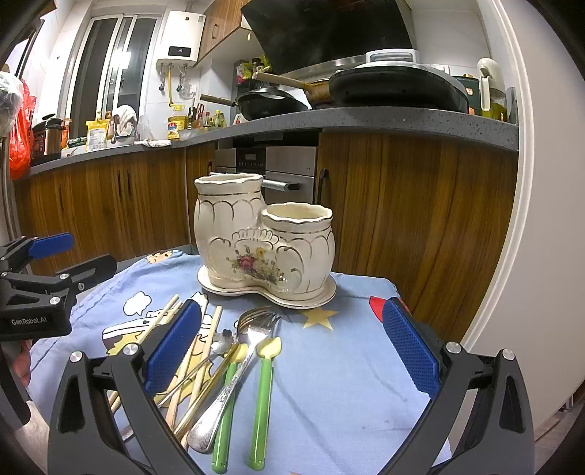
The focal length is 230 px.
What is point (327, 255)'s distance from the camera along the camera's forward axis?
0.241m

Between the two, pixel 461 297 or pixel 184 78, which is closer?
pixel 461 297

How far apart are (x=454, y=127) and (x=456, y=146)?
0.126ft

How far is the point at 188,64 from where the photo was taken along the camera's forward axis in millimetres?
1320

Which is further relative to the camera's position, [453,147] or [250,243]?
[453,147]

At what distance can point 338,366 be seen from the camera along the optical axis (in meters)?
0.188

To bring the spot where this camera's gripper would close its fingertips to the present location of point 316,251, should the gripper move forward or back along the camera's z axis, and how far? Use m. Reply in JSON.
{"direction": "forward", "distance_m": 0.102}

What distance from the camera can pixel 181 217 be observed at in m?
1.354

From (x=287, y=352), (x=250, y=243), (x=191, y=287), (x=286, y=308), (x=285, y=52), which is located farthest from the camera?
(x=285, y=52)

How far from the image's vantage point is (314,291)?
258 mm

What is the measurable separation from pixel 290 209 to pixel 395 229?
241 mm

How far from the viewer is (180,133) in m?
1.350

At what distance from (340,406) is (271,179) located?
608 millimetres

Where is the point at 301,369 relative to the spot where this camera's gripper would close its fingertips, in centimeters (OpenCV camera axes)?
(1.0, 8.5, 5.6)

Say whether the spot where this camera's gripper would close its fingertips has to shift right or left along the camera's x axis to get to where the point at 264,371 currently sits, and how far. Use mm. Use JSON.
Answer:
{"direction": "left", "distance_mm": 24}

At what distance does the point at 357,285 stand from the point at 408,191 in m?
0.203

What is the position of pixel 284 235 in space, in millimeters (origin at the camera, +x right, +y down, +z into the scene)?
(-5, -5, 227)

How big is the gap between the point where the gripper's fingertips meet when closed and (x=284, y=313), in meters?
0.145

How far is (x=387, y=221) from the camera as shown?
16.41 inches

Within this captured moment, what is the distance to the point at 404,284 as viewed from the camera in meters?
0.410

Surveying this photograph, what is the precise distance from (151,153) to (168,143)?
119mm

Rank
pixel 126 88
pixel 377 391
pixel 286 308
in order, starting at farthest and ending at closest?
pixel 126 88, pixel 286 308, pixel 377 391

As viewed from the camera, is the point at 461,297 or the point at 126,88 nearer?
the point at 461,297

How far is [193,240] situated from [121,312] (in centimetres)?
126.9

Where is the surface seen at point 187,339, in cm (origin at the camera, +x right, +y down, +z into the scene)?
(-4.8, 4.6, 8.9)

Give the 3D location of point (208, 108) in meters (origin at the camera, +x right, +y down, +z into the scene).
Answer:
(-0.633, -1.019, 1.451)

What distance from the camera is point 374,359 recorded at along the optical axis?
193 millimetres
